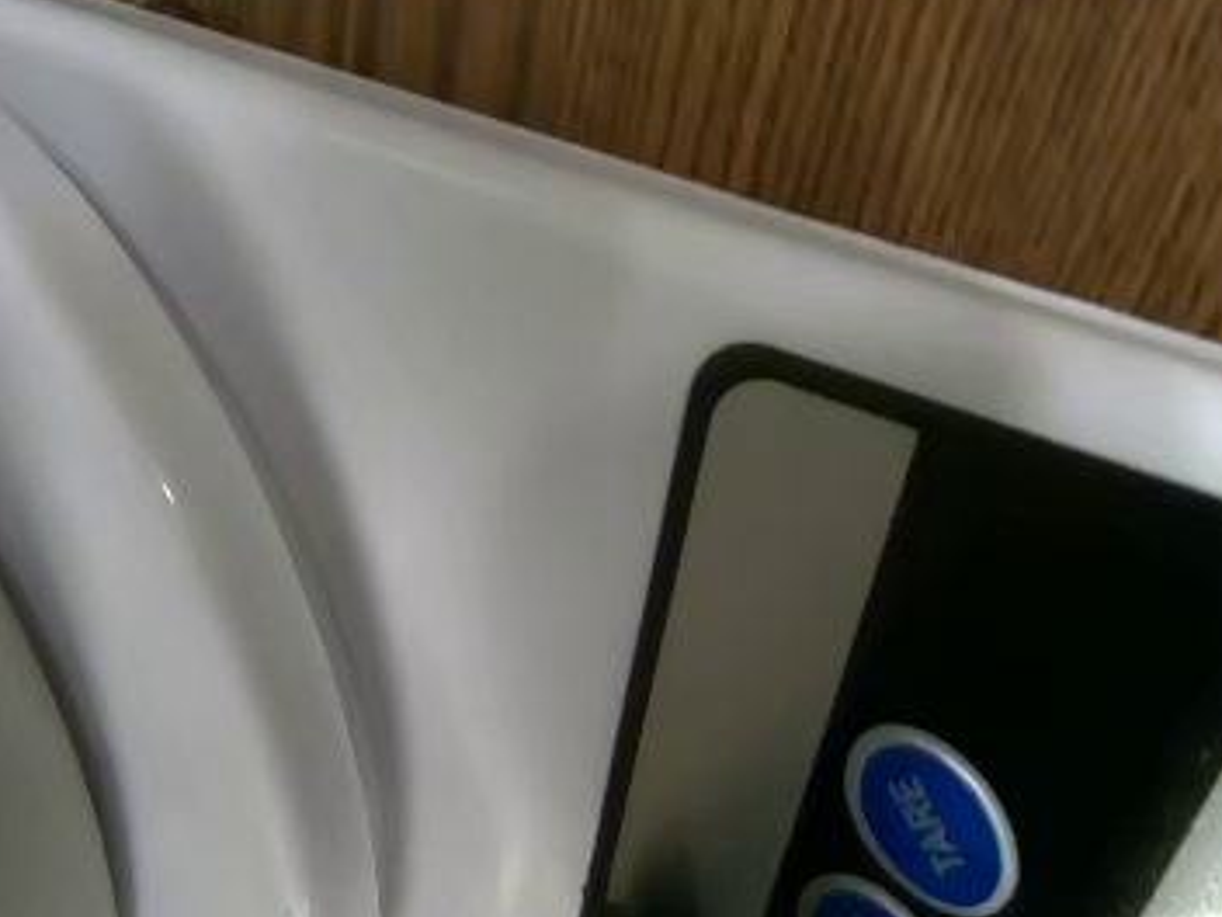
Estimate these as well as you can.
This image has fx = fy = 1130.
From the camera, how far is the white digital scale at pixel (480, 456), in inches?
3.5
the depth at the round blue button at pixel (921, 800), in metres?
0.079
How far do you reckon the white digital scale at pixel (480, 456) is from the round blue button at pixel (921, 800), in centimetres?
4.2
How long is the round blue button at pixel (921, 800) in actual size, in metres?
0.015
